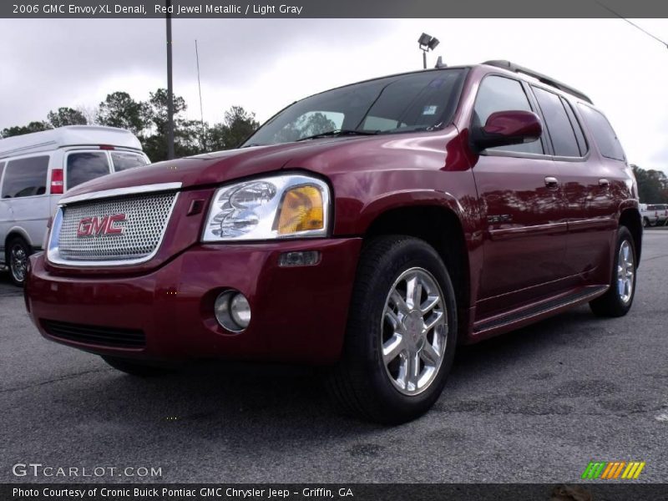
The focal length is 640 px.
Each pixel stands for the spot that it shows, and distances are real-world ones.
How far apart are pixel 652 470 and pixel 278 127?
9.16ft

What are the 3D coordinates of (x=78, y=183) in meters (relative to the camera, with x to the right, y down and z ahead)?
(-3.47, -0.91, 8.65)

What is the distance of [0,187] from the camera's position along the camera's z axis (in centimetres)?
981

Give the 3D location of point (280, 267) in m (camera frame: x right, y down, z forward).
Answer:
(-0.19, 0.06, 2.25)

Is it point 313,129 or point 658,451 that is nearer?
point 658,451

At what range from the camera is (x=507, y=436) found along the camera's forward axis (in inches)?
96.0

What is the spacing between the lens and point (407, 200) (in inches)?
105

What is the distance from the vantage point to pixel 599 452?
226 centimetres

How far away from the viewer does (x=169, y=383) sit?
11.3 feet

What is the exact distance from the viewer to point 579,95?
5.49 metres

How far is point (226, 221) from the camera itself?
238 cm

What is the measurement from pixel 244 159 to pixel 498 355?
2.17m

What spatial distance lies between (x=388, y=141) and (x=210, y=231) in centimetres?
91

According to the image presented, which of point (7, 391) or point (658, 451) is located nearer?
point (658, 451)

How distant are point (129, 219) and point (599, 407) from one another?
84.9 inches

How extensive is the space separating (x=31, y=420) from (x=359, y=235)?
5.63 ft

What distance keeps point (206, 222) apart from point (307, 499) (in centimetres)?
105

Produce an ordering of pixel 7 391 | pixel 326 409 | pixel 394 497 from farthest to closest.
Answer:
pixel 7 391 > pixel 326 409 > pixel 394 497

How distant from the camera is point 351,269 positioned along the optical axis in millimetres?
2398

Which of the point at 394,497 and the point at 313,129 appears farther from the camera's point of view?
the point at 313,129

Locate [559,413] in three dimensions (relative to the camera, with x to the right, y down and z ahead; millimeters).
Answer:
(957, 691, 2699)

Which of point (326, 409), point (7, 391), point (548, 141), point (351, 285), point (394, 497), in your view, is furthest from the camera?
point (548, 141)

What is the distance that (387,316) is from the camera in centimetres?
262
